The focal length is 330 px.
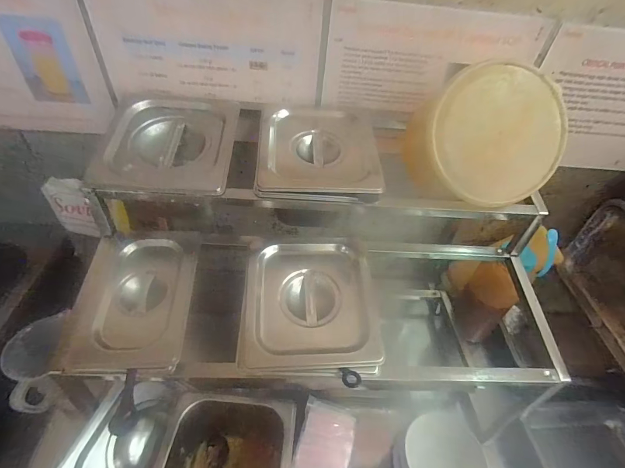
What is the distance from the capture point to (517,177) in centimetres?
40.4

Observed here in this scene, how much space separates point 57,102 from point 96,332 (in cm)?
36.6

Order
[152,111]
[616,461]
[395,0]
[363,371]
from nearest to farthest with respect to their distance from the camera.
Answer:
[363,371] → [395,0] → [152,111] → [616,461]

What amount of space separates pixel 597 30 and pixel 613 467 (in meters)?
0.662

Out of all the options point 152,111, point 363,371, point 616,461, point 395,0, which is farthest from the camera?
point 616,461

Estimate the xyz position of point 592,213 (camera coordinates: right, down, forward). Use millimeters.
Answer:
(560, -41, 666)

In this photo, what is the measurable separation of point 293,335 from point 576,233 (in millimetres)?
669

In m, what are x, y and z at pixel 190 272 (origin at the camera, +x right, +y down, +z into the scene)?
(-0.153, 0.048, 0.420)

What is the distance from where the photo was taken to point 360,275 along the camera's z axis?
43.5cm

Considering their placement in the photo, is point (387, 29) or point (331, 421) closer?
point (387, 29)

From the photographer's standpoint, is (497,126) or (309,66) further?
(309,66)

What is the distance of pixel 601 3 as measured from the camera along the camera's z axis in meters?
0.429

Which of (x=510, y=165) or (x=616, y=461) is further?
(x=616, y=461)

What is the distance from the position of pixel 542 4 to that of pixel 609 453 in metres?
0.693

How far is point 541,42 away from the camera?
0.455m

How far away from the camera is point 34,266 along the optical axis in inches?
22.62

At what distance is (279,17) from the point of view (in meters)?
0.433

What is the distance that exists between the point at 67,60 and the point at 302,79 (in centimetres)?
32.7

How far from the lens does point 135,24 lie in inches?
17.11

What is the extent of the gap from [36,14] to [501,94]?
0.582 metres

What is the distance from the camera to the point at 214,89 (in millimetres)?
496

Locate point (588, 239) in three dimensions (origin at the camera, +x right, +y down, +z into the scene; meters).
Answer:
(0.565, 0.011, 0.681)

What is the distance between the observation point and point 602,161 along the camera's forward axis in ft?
1.981
